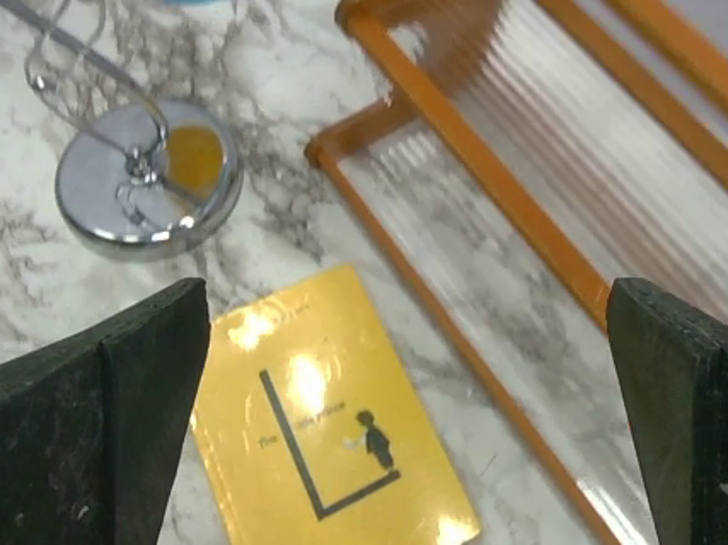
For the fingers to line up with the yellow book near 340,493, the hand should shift 2.3 inches left.
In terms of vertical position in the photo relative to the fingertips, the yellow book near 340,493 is further down.
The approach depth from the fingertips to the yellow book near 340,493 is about 2.2 inches.
